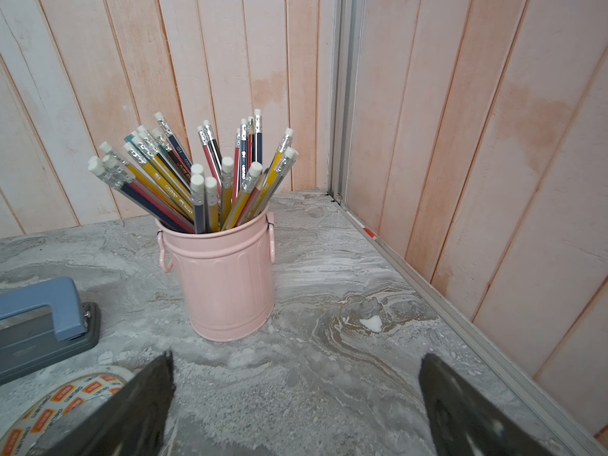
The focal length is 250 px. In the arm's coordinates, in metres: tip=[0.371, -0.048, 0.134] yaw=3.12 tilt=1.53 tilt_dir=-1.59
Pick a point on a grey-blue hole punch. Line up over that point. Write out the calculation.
Grey-blue hole punch: pixel (14, 332)
Where the gripper would land: below the image
Error right in the image ~ -0.277 m
Error up in the image ~ 0.104 m
Image right, in the arm's axes = (cos(yaw), sin(yaw)) = (cos(3.12), sin(3.12)) = (-1.000, 0.022)
Image up, in the arm's axes = (-sin(yaw), cos(yaw)) = (-0.022, -1.000)
Move = error right * image right + error up * image up = -0.277 * (-1.000, 0.022) + 0.104 * (-0.022, -1.000) = (0.275, -0.110) m
Goal = tip + move = (0.371, -0.048) + (0.275, -0.110) = (0.646, -0.158) m
Length of the move = sqrt(0.275**2 + (-0.110)**2) = 0.296 m
Already lined up (within 0.02 m)? 0.296 >= 0.02, so no
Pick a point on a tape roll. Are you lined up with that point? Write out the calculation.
Tape roll: pixel (61, 402)
Where the gripper would land: below the image
Error right in the image ~ -0.191 m
Error up in the image ~ 0.050 m
Image right, in the arm's axes = (cos(yaw), sin(yaw)) = (cos(3.12), sin(3.12)) = (-1.000, 0.022)
Image up, in the arm's axes = (-sin(yaw), cos(yaw)) = (-0.022, -1.000)
Move = error right * image right + error up * image up = -0.191 * (-1.000, 0.022) + 0.050 * (-0.022, -1.000) = (0.190, -0.054) m
Goal = tip + move = (0.371, -0.048) + (0.190, -0.054) = (0.561, -0.102) m
Length of the move = sqrt(0.190**2 + (-0.054)**2) = 0.198 m
Lined up (within 0.02 m)? 0.198 >= 0.02, so no
